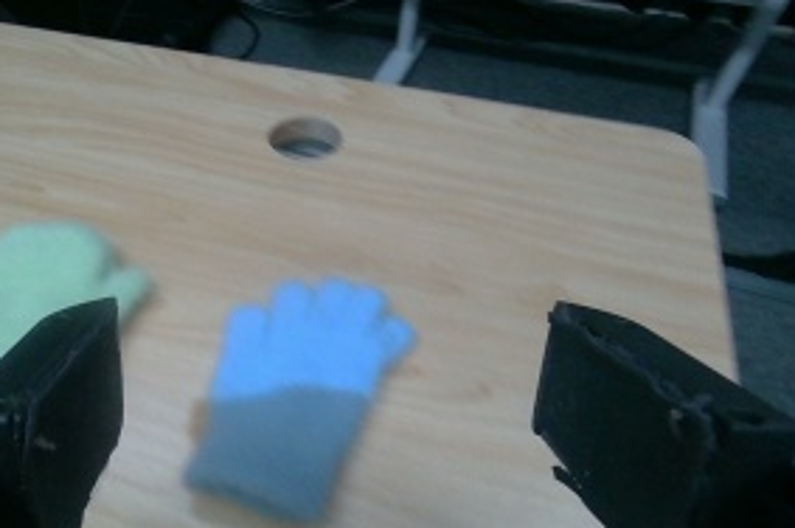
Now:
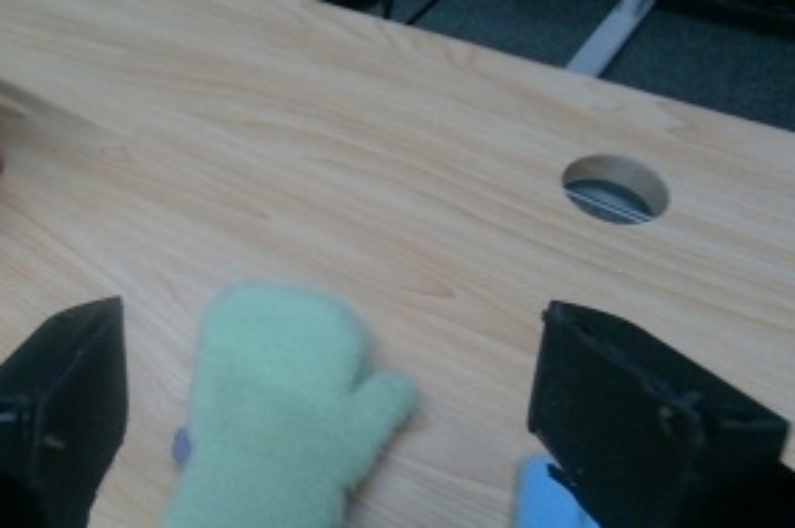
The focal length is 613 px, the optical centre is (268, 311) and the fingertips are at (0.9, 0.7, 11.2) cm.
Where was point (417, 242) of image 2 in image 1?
[159, 190]
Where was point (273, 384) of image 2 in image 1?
[37, 286]
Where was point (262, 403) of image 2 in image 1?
[29, 301]
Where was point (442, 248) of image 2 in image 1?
[178, 191]
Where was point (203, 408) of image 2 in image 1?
out of view
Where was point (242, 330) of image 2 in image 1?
[13, 255]
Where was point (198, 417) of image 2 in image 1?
out of view
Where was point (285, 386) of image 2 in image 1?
[45, 285]
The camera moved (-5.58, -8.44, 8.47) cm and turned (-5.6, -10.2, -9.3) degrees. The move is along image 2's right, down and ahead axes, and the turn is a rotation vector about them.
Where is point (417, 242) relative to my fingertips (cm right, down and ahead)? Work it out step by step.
Match in image 1: (159, 190)
Lens distortion: small
Corrected for the turn = (159, 190) rotated by (5.6, 10.2, 9.3) degrees = (294, 121)
Disparity in x = 294 − 417 = -123 px
Pixels from centre = 294 − 268 = 26 px
Depth = (focal length × move right − pixels from centre × move ahead) ÷ disparity = (613 × (-5.58) − 26 × 8.47) ÷ (-123) = (-3420.54 − 220.22) ÷ (-123) = -3640.76 ÷ (-123) = 29.6 cm
Right of the camera = (x − centre x) × depth ÷ focal length = (417 − 268) × 29.6 ÷ 613 = 7.2 cm
Down from the camera = (y − centre y) × depth ÷ focal length = (242 − 311) × 29.6 ÷ 613 = -3.3 cm
From the fingertips = (right, down, depth) − fingertips = (7.2, -3.3, 29.6) − (0.9, 0.7, 11.2) = (6.3, -4.0, 18.4) cm
Is that point where the fingertips would close? no
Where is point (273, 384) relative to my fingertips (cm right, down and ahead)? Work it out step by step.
Match in image 1: (37, 286)
Lens distortion: small
Corrected for the turn = (37, 286) rotated by (5.6, 10.2, 9.3) degrees = (164, 201)
Disparity in y = 201 − 384 = -183 px
Pixels from centre = 201 − 311 = -110 px
Depth = (focal length × move down − pixels from centre × move ahead) ÷ disparity = (613 × (-8.44) − (-110) × 8.47) ÷ (-183) = (-5173.72 − (-931.7)) ÷ (-183) = -4242.02 ÷ (-183) = 23.2 cm
Right of the camera = (x − centre x) × depth ÷ focal length = (273 − 268) × 23.2 ÷ 613 = 0.2 cm
Down from the camera = (y − centre y) × depth ÷ focal length = (384 − 311) × 23.2 ÷ 613 = 2.8 cm
From the fingertips = (right, down, depth) − fingertips = (0.2, 2.8, 23.2) − (0.9, 0.7, 11.2) = (-0.7, 2.1, 12.0) cm
Is that point where the fingertips would close? no
